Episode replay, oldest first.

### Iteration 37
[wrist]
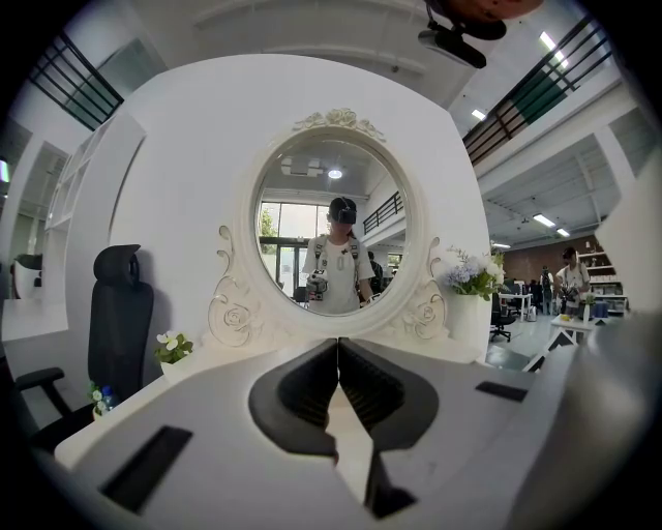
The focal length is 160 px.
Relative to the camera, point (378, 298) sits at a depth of 407 mm.

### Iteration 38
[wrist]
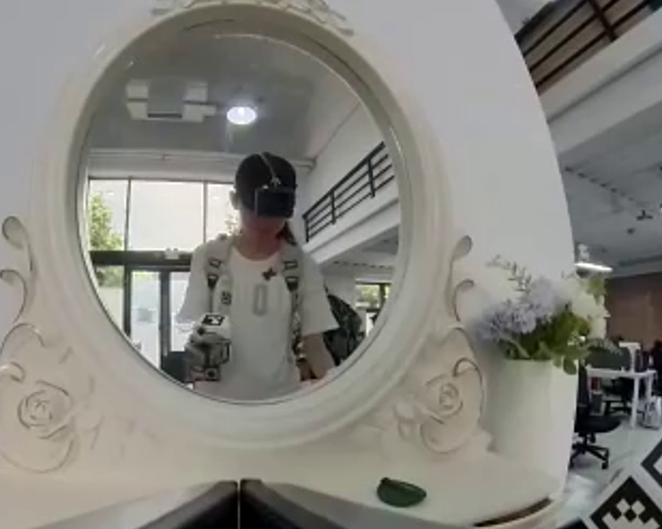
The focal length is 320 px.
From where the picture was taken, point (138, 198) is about 356 mm away.
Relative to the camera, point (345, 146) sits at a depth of 493 mm.
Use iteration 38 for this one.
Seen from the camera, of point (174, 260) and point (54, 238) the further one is point (174, 260).
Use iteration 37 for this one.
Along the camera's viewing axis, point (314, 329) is 357 mm out.
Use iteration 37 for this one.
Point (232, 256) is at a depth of 343 mm.
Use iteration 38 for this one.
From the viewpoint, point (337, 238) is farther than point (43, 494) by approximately 251 mm.
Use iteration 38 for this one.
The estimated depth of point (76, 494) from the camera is 221 mm.
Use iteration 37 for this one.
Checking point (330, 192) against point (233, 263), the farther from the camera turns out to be point (330, 192).
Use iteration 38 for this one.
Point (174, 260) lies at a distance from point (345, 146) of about 299 mm.
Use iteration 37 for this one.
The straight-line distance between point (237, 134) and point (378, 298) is 658 mm.
